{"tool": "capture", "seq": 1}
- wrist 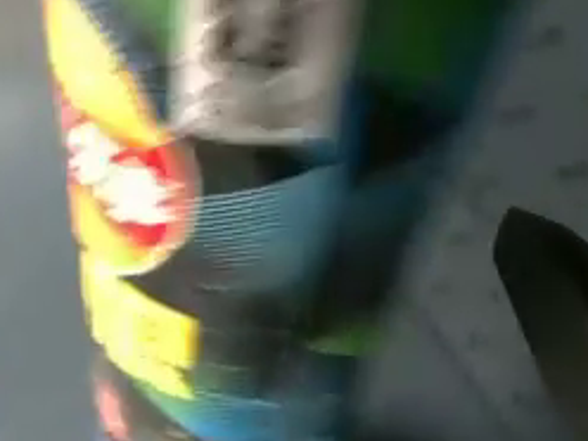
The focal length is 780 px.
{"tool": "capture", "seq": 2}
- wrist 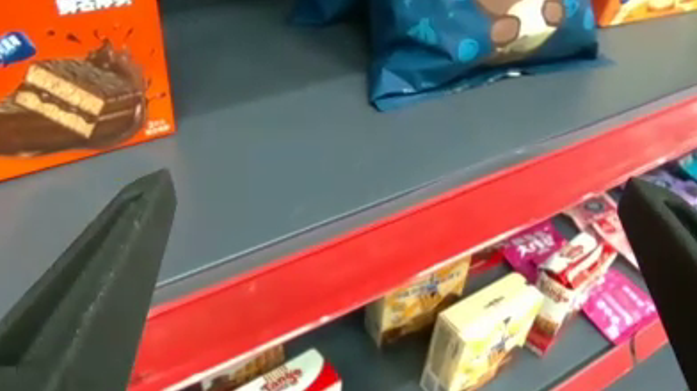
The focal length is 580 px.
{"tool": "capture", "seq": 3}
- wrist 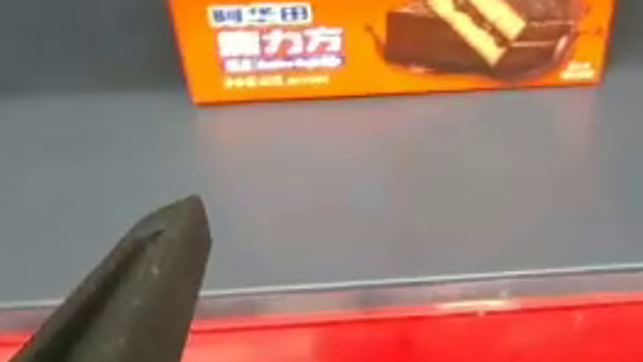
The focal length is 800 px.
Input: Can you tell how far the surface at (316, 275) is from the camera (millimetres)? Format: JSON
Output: {"estimate_mm": 275}
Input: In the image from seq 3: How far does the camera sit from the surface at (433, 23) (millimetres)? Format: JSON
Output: {"estimate_mm": 341}
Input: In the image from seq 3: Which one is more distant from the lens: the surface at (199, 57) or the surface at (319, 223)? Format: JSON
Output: {"estimate": "surface at (199, 57)"}
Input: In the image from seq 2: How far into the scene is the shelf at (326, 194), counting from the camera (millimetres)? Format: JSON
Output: {"estimate_mm": 319}
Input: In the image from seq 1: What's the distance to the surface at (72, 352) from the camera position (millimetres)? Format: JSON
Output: {"estimate_mm": 288}
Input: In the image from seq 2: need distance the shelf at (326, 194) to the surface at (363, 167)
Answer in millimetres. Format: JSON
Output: {"estimate_mm": 33}
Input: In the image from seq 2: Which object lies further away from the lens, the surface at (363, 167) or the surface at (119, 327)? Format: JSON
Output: {"estimate": "surface at (363, 167)"}
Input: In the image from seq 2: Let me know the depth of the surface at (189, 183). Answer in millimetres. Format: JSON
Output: {"estimate_mm": 324}
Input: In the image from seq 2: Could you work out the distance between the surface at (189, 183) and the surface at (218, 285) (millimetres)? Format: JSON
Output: {"estimate_mm": 75}
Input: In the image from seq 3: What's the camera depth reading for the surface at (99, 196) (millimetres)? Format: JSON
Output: {"estimate_mm": 319}
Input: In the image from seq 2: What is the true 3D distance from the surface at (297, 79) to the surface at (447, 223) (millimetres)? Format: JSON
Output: {"estimate_mm": 160}
